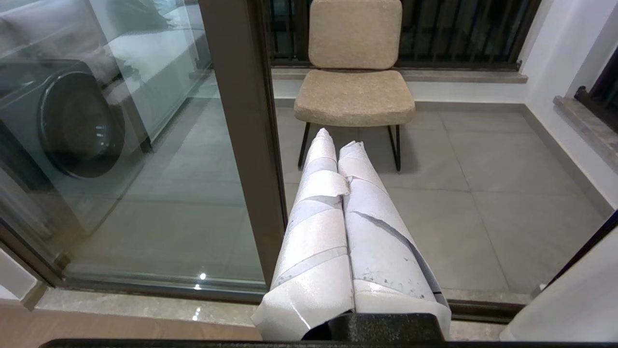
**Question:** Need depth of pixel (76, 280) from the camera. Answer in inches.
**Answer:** 50.6 in

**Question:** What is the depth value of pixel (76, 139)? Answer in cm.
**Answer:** 79.1 cm

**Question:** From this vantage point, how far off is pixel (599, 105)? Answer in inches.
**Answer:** 66.8 in

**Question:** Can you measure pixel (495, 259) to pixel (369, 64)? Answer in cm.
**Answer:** 131.9 cm

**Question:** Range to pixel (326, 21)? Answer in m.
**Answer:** 1.891 m

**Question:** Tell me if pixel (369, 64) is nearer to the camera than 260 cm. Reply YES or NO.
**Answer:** YES

